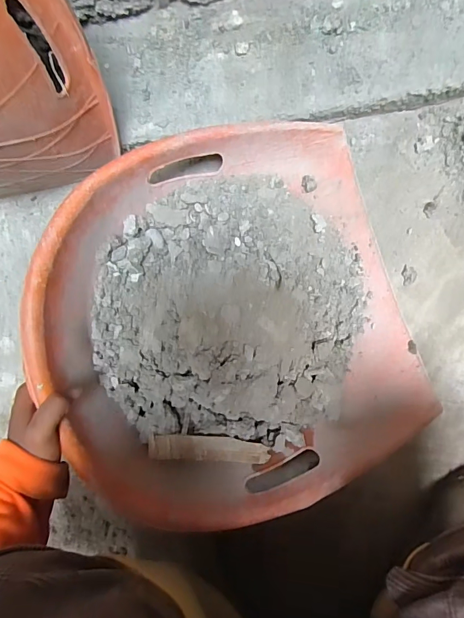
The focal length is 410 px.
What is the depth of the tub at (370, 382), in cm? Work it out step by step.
Edge pixels: (145, 143), (275, 518)
Actual span: about 44.9 cm
Span in the image = sqrt((275 - 145)^2 + (518 - 143)^2) = 397 px
Distance = focal length * actual span / span in the image = 410 * 44.9 / 397 = 46.4 cm
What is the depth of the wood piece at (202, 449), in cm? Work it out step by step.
Edge pixels: (148, 446), (268, 452)
Actual span: about 13.9 cm
Span in the image = sqrt((268 - 148)^2 + (452 - 446)^2) = 120 px
Distance = focal length * actual span / span in the image = 410 * 13.9 / 120 = 47.5 cm
